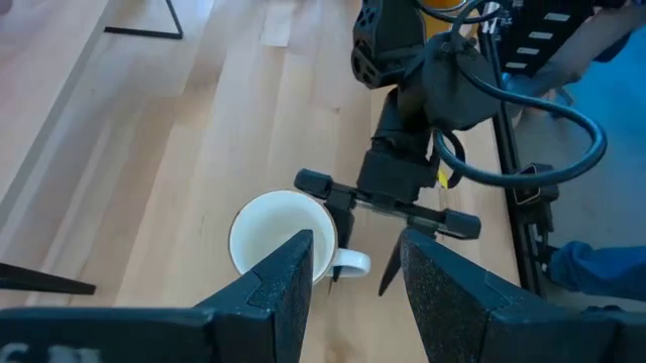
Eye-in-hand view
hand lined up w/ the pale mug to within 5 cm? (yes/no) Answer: No
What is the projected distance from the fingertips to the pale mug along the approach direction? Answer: The pale mug: 17.5 cm.
